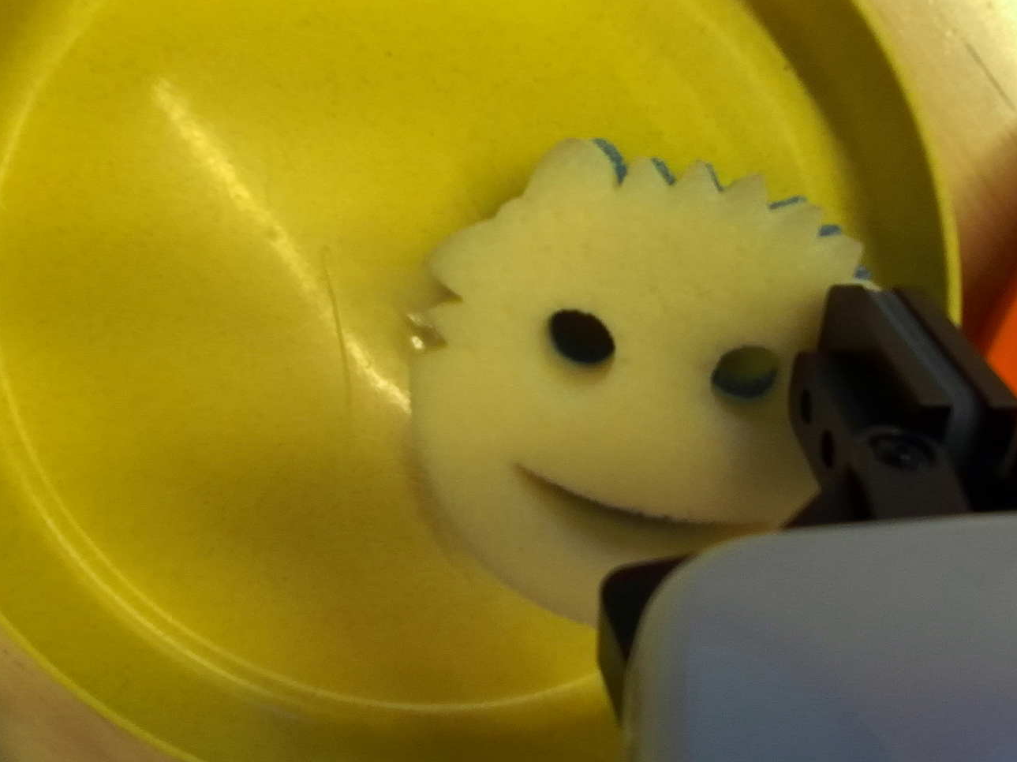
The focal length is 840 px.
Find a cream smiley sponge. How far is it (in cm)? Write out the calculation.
Location: (630, 316)
Endpoints: (565, 615), (669, 172)
Span in pixels = √((669 - 565)² + (615 - 172)²) = 455 px
Real span ≈ 9.8 cm
Depth = focal length × real span / span in pixels = 840 × 9.8 / 455 = 18.1 cm
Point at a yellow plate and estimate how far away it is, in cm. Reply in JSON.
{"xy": [225, 98], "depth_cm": 20.1}
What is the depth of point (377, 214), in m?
0.208
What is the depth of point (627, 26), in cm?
19.7
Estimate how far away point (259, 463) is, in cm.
22.4
